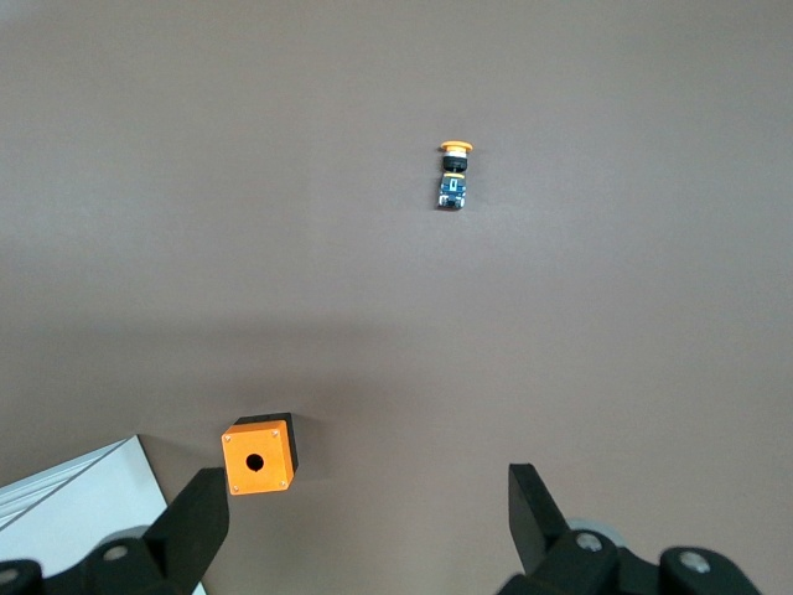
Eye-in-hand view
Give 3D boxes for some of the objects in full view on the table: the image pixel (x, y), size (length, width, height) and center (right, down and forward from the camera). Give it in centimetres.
small blue toy figure: [452, 187]; [8.1, 3.4, 3.0]; [7.1, -15.0, 59.4] cm

